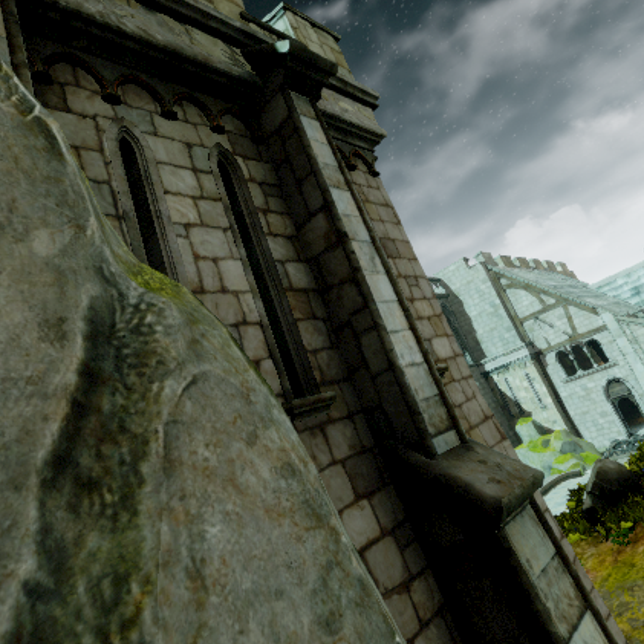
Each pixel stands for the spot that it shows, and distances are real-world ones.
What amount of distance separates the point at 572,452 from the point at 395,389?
27.7 m

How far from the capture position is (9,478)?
0.93m

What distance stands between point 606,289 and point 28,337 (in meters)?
45.6

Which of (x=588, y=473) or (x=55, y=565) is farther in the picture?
(x=588, y=473)

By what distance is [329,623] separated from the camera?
123cm

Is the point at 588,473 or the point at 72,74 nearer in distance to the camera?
the point at 72,74

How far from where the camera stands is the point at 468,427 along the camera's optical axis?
17.8ft

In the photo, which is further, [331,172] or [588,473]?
[588,473]

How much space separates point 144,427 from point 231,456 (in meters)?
0.23

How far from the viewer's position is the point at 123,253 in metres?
1.44

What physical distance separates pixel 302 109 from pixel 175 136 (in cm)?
154

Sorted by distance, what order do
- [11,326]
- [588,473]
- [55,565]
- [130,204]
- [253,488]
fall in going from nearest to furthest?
[55,565] < [11,326] < [253,488] < [130,204] < [588,473]

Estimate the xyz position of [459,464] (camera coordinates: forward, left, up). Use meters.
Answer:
(4.01, -1.07, -1.08)

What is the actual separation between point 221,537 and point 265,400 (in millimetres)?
420

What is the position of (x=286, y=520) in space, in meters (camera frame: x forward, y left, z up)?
(1.28, 0.09, -0.48)

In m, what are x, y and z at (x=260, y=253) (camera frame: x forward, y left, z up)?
(4.35, 0.56, 0.64)

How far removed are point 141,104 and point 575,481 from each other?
2460 cm

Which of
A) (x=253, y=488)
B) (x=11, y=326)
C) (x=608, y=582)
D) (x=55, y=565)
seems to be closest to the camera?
(x=55, y=565)

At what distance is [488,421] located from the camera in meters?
5.80

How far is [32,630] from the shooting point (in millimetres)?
905

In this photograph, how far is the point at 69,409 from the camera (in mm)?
1067

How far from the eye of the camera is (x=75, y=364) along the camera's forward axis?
1.11m

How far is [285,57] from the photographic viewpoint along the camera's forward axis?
4754mm
